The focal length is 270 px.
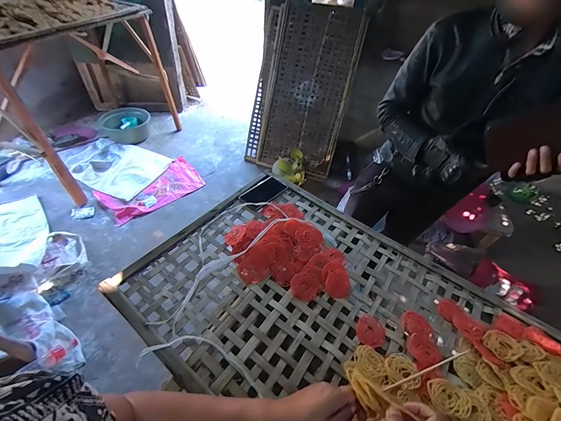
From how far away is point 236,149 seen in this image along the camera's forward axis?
8.921ft

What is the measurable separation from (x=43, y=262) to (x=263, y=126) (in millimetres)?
1932

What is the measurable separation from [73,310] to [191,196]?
1112mm

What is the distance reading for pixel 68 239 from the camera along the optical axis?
6.221ft

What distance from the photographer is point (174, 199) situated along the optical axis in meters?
2.267

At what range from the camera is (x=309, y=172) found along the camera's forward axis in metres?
2.389

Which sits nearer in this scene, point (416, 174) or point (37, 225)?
point (416, 174)

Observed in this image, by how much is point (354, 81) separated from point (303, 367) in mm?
2397

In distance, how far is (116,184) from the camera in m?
2.352

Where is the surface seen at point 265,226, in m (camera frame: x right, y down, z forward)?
(-0.041, 0.044, 0.749)

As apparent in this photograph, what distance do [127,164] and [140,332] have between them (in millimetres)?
2434

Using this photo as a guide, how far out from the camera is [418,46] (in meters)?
0.819

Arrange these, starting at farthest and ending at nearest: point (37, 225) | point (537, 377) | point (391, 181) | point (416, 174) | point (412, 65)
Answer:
1. point (37, 225)
2. point (391, 181)
3. point (416, 174)
4. point (412, 65)
5. point (537, 377)

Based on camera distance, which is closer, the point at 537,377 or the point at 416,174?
the point at 537,377

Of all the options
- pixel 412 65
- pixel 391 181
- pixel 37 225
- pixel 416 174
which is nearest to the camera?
pixel 412 65

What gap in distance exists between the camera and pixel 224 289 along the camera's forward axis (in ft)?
2.060

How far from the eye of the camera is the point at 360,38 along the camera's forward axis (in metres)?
2.116

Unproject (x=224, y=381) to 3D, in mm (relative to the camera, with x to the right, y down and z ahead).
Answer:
(-102, 312, 493)

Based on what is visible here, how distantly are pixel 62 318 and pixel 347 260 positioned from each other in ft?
5.474

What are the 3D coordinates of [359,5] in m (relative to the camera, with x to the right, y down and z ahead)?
(0.597, -1.543, 2.033)

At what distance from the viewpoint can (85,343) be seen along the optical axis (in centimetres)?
141.2

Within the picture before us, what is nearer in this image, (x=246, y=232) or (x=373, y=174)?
(x=246, y=232)

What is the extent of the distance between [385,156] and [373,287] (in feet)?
1.891
